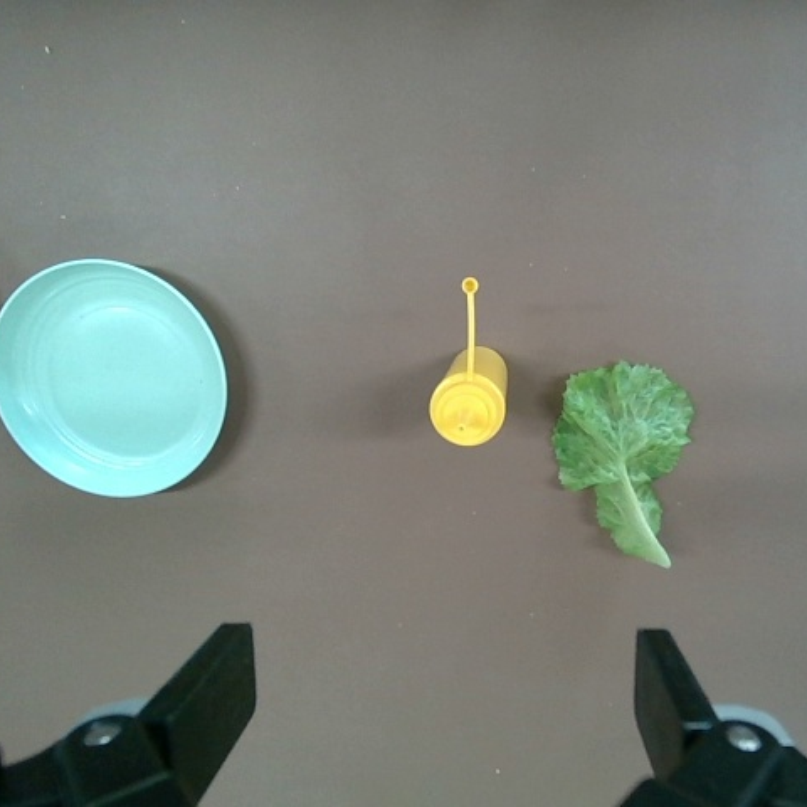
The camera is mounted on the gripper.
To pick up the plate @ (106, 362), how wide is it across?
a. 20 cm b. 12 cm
a. 20 cm
